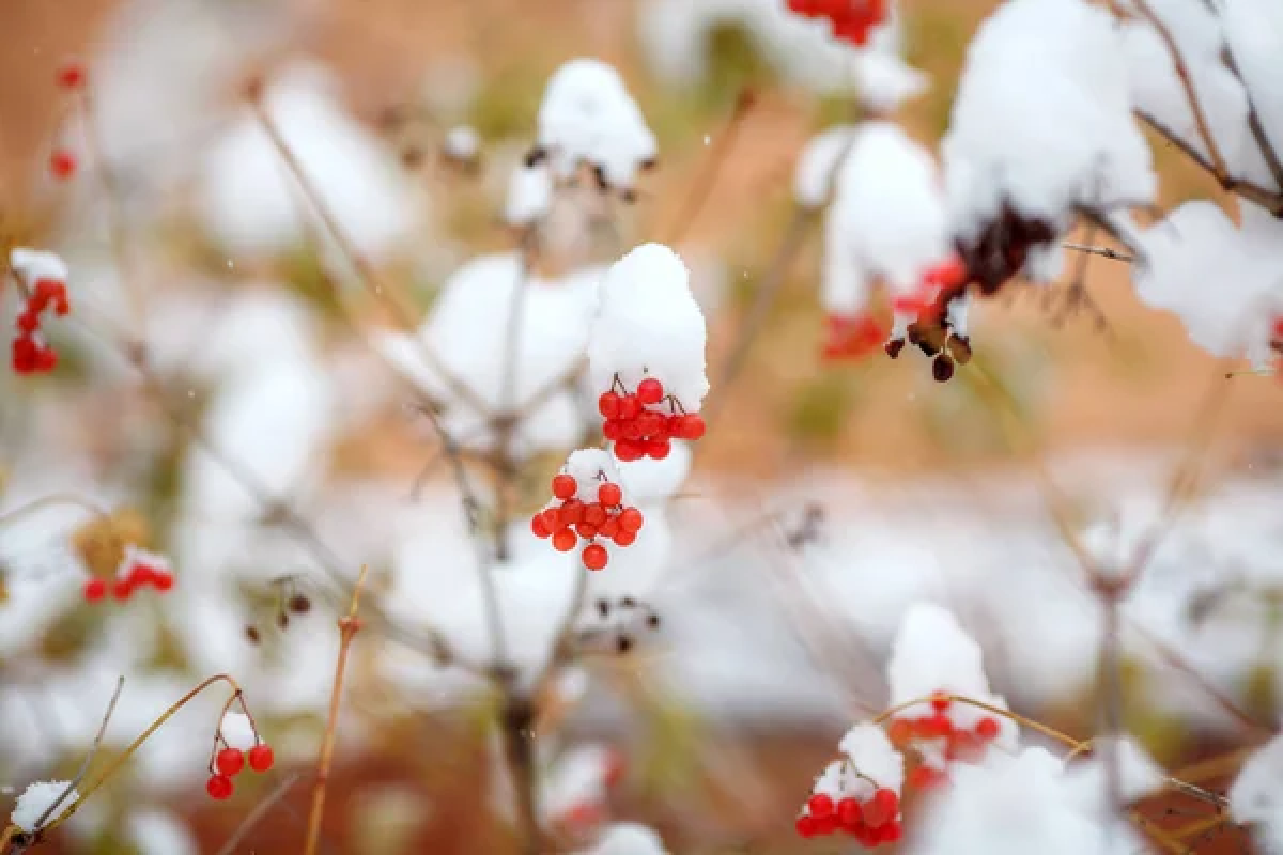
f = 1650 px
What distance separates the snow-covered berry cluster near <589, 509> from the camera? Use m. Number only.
0.596
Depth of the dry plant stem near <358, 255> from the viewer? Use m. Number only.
0.766
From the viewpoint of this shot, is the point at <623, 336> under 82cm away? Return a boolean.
True
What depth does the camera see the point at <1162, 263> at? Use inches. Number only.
23.9
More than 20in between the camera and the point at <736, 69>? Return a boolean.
True
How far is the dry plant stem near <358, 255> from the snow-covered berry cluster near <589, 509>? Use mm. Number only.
231
